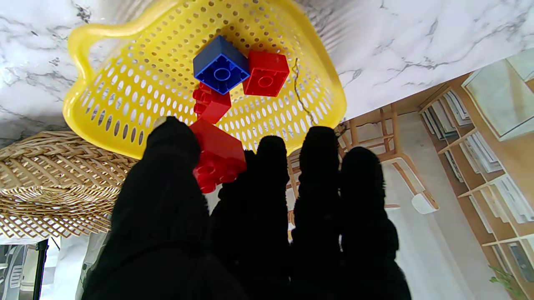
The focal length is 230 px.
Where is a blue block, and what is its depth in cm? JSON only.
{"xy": [219, 63], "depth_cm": 16.9}
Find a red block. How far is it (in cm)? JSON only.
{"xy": [268, 63], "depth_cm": 18.3}
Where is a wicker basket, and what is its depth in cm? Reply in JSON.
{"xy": [61, 175], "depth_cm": 21.9}
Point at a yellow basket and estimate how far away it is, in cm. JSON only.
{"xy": [138, 90], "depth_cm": 18.2}
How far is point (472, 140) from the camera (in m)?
0.565
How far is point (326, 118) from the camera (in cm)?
19.7
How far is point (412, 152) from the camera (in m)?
0.600
